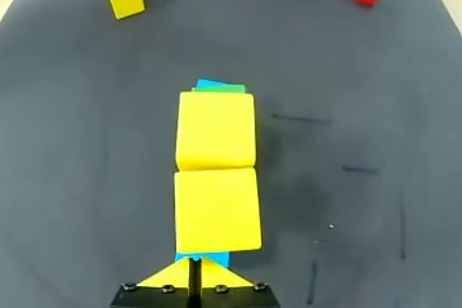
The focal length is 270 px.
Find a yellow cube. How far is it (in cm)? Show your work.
Location: (215, 201)
Edges: (175, 212), (259, 209)
Size in the image = sqrt((259 - 175)**2 + (212 - 209)**2) = 84 px
Actual size ~ 3.0 cm
Distance = focal length * actual size / size in the image = 270 * 3.0 / 84 = 9.6 cm
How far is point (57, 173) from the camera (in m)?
0.192
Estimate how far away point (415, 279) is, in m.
0.162
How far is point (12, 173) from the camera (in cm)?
19.3
